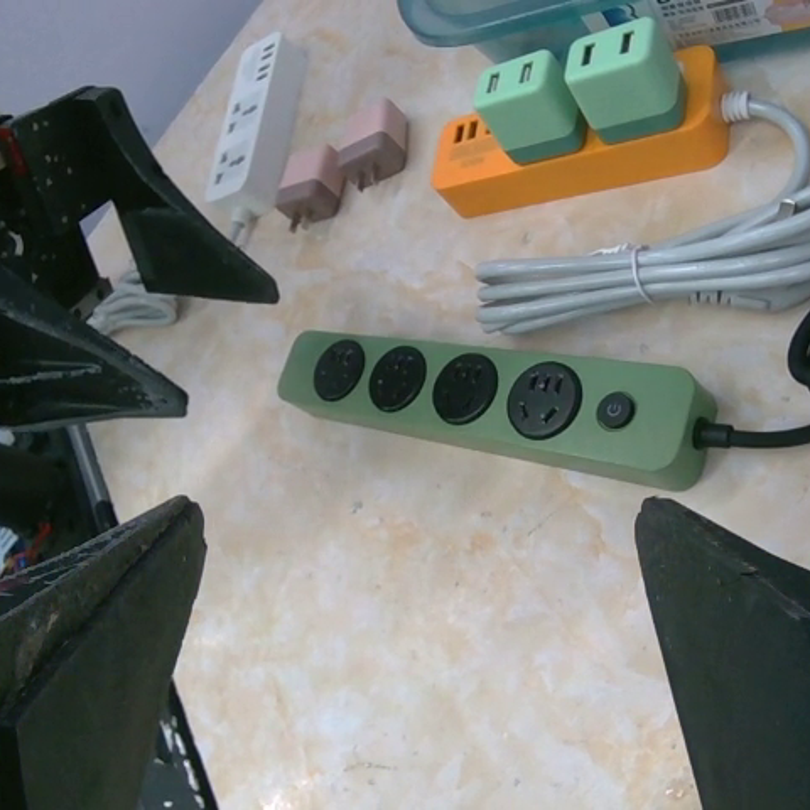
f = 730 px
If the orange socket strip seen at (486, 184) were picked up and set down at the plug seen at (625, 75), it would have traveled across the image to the right.
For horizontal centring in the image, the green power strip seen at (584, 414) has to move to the left.
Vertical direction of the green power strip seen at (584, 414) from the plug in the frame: down
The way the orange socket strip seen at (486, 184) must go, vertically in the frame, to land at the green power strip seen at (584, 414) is down.
